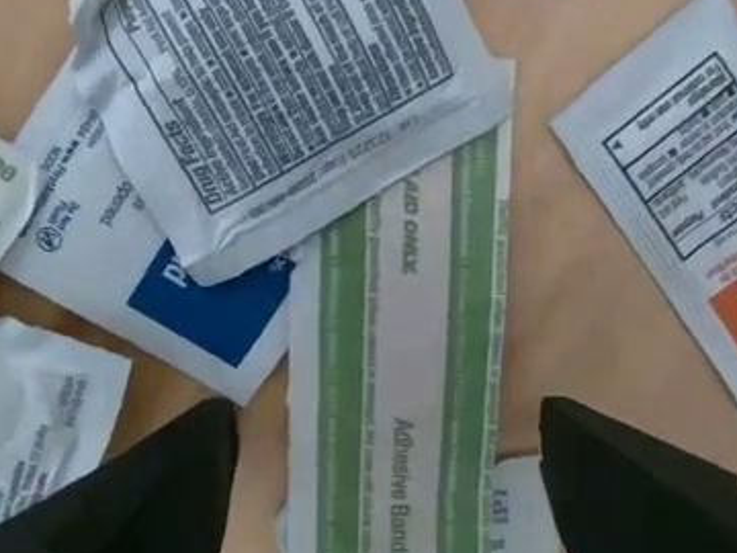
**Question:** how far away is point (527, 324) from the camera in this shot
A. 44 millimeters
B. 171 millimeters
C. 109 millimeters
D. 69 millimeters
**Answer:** C. 109 millimeters

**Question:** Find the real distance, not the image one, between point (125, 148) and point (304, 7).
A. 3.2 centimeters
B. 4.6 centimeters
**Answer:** A. 3.2 centimeters

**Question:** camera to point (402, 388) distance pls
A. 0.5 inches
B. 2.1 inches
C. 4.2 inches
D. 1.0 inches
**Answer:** C. 4.2 inches

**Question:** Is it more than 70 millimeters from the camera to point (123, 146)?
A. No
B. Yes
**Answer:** B. Yes

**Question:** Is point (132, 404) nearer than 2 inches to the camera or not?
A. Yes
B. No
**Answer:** B. No

